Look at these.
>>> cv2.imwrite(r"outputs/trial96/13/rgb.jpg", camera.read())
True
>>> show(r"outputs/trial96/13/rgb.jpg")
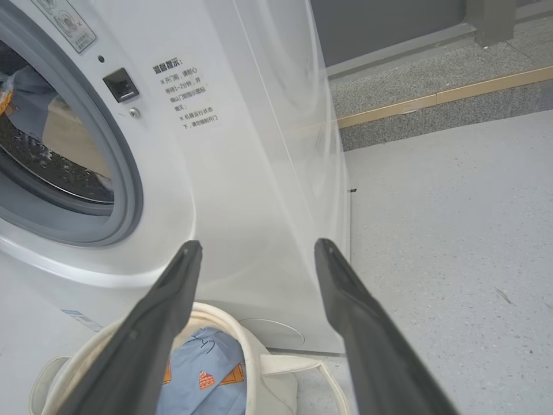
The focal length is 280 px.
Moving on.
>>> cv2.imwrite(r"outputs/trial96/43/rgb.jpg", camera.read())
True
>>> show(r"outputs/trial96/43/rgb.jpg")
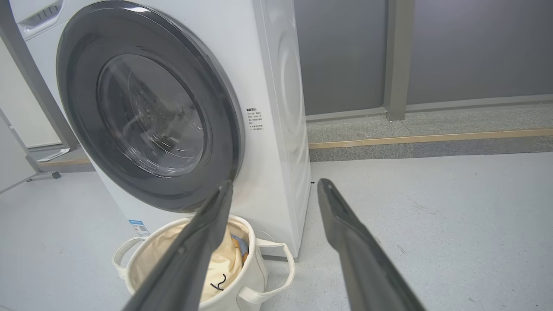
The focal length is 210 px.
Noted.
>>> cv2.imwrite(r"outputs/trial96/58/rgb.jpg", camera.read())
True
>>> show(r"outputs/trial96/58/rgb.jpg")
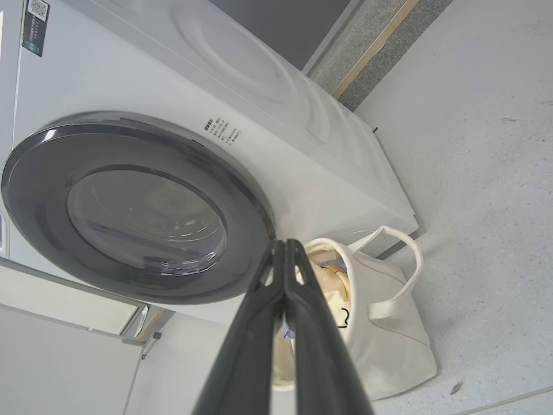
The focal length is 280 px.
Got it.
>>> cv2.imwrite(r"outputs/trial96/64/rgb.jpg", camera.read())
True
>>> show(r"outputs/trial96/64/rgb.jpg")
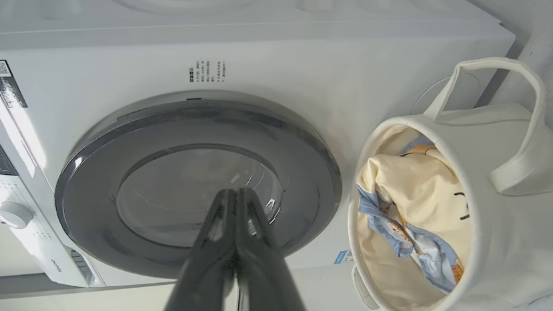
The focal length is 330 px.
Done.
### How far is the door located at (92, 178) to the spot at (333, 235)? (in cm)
53.8 centimeters

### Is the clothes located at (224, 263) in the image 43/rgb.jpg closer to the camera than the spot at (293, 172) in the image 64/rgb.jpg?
Yes

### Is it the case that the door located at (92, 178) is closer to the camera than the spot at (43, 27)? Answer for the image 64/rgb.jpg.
No

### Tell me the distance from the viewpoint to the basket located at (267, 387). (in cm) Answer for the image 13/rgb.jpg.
32.0 centimeters

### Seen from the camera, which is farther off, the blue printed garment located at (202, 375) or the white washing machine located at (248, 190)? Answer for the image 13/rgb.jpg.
The blue printed garment

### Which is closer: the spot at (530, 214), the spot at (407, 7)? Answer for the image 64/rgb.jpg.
The spot at (530, 214)

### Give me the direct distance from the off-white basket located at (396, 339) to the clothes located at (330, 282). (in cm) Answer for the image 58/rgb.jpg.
13.5 centimeters

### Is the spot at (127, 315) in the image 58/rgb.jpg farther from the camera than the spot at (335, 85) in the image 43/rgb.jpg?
Yes

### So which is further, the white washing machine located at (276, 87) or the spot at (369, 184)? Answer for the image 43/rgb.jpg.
The spot at (369, 184)

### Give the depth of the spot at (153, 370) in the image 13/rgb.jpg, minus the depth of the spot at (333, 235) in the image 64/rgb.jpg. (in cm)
-72.5 centimeters

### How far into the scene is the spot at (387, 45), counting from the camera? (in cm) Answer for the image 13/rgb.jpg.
103.1 centimeters

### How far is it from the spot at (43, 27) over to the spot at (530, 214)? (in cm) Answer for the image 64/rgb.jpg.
62.1 centimeters

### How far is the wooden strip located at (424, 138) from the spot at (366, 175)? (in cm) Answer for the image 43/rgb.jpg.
34.3 centimeters

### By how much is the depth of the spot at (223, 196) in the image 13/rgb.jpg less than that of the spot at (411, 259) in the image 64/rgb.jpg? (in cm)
34.1 centimeters

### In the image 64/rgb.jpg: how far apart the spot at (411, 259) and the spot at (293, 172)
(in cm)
25.7 centimeters

